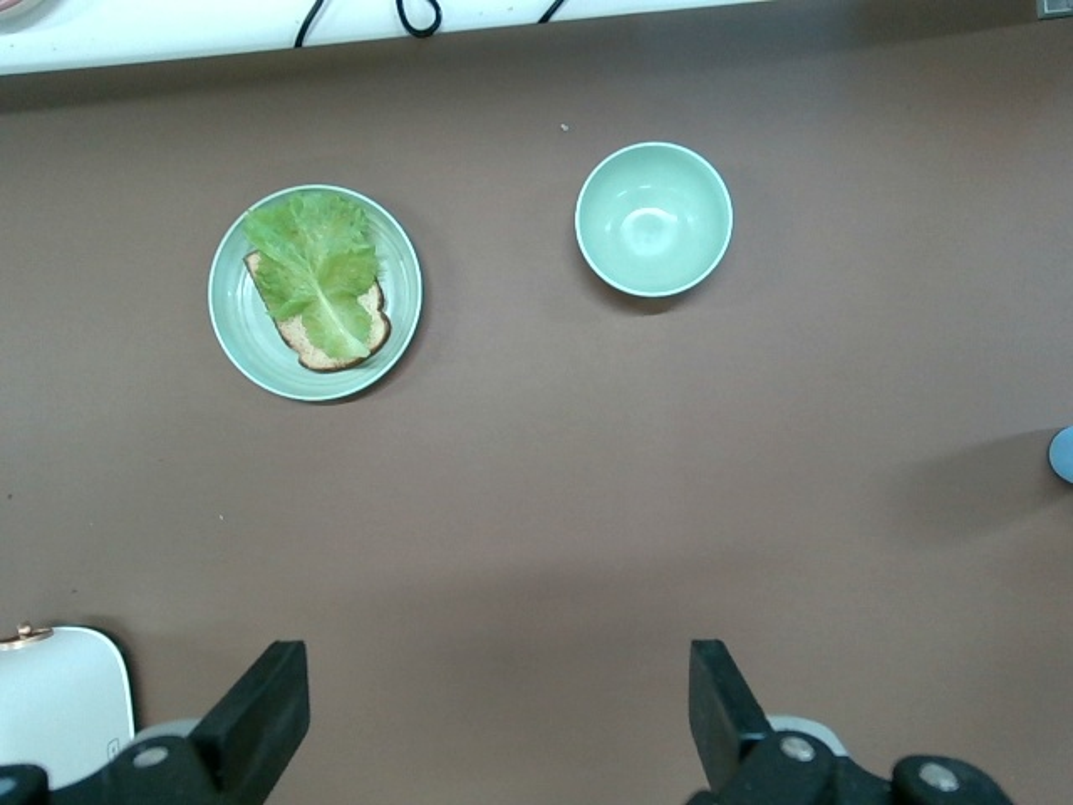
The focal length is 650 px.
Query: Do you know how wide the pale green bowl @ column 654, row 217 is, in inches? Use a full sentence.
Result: The width of the pale green bowl @ column 654, row 217 is 5.3 in.
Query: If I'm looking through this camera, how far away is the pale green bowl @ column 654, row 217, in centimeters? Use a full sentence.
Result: In camera coordinates, the pale green bowl @ column 654, row 217 has a depth of 59.8 cm.
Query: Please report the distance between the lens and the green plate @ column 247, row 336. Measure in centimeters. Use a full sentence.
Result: The range from the camera to the green plate @ column 247, row 336 is 60.7 cm.
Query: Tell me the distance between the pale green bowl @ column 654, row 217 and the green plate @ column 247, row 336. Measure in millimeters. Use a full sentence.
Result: The distance separating the pale green bowl @ column 654, row 217 and the green plate @ column 247, row 336 is roughly 396 mm.
